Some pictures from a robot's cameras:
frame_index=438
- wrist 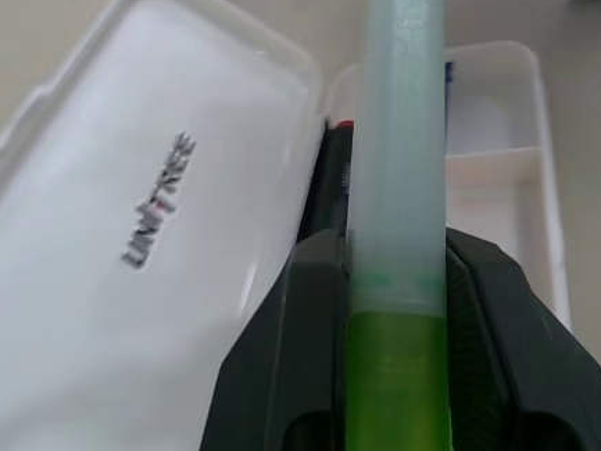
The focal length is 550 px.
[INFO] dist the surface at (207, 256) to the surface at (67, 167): 5.0 cm
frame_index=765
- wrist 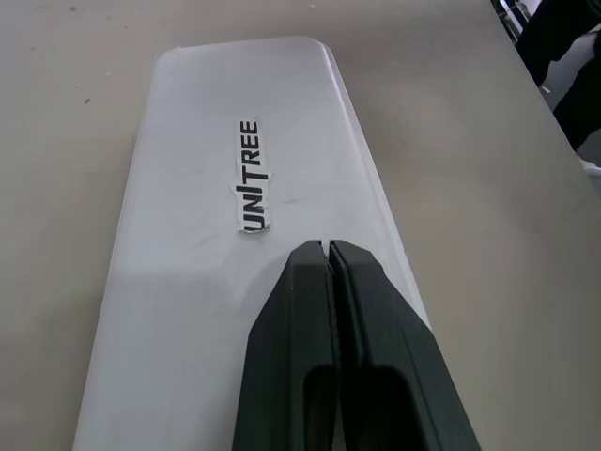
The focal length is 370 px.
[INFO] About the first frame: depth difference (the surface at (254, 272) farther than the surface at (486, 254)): 10.7 cm
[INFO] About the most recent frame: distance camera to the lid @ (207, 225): 10.8 cm
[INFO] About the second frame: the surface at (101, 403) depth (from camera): 8.3 cm
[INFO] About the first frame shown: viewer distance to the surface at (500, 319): 6.6 cm
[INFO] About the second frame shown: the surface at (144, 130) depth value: 13.3 cm
